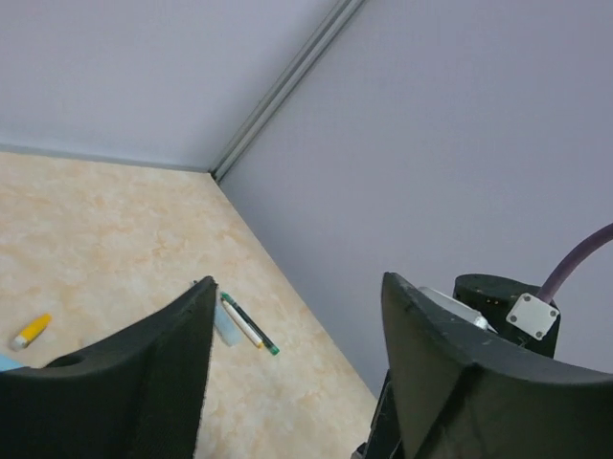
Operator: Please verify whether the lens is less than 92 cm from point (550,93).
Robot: Yep.
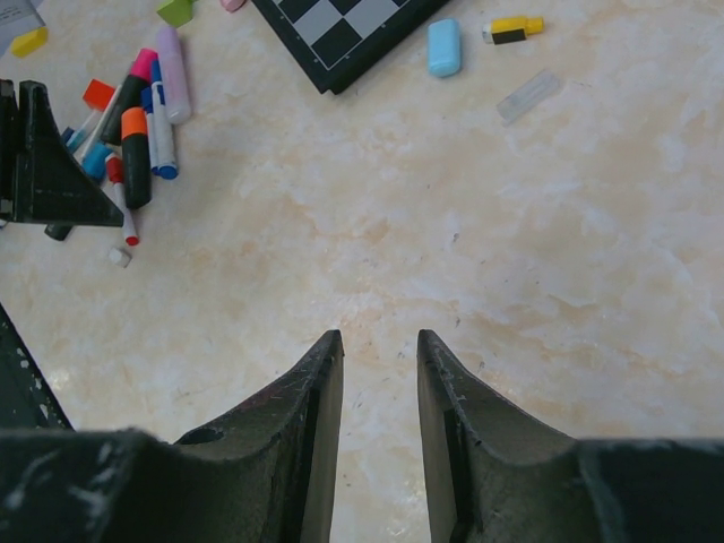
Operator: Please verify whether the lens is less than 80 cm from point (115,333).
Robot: Yep.
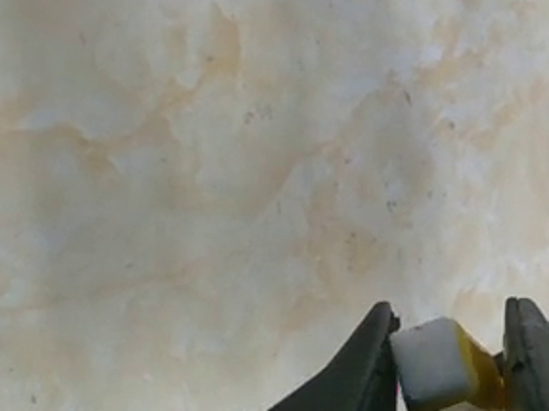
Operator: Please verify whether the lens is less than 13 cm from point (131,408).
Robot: Nope.
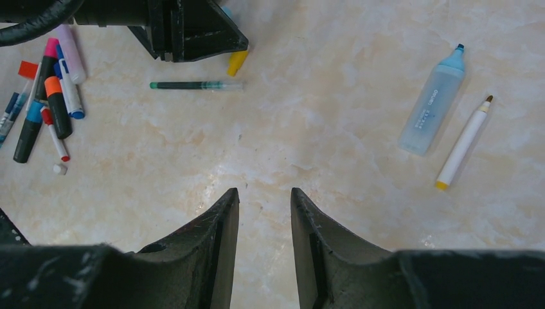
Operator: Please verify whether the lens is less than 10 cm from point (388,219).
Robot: Nope.
